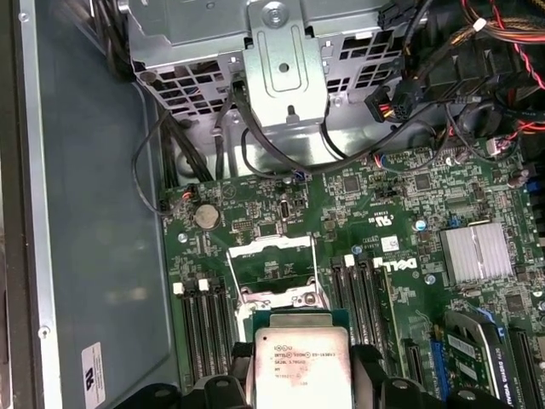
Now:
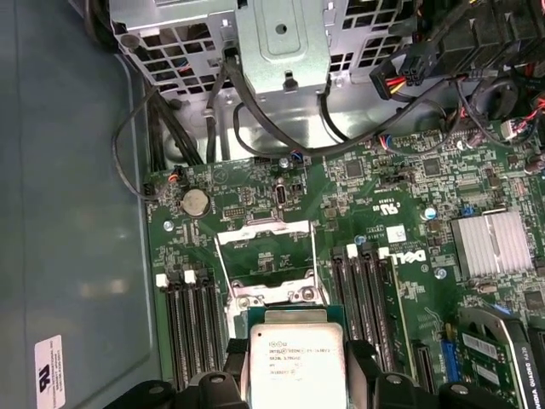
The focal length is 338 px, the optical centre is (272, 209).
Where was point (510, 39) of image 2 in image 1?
[489, 74]
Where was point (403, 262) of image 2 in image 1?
[396, 269]
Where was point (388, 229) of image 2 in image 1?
[383, 239]
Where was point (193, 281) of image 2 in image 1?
[206, 289]
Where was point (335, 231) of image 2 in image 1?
[334, 241]
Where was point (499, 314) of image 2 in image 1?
[478, 319]
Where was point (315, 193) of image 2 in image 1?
[316, 207]
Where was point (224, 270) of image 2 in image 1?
[234, 278]
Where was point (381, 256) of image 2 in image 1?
[376, 265]
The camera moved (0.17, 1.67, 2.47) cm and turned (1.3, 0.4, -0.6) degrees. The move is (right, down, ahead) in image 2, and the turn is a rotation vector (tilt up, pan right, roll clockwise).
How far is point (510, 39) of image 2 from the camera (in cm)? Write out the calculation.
In image 1: (489, 74)
Lens distortion: small
Corrected for the turn = (489, 74) rotated by (-1.3, -0.4, 0.6) degrees = (485, 86)
Disparity in y = 86 - 39 = 47 px
Pixels from centre = 86 - 209 = -123 px
Depth = (focal length * move down - pixels from centre * move ahead) / disparity = (338 * 1.67 - (-123) * 2.47) / 47 = (564.46 - (-303.81)) / 47 = 868.27 / 47 = 18.5 cm
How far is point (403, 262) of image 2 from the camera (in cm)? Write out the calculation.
In image 1: (396, 269)
Lens distortion: small
Corrected for the turn = (396, 269) rotated by (-1.3, -0.4, 0.6) degrees = (393, 278)
Disparity in y = 278 - 262 = 16 px
Pixels from centre = 278 - 209 = 69 px
Depth = (focal length * move down - pixels from centre * move ahead) / disparity = (338 * 1.67 - 69 * 2.47) / 16 = (564.46 - 170.43) / 16 = 394.03 / 16 = 24.6 cm
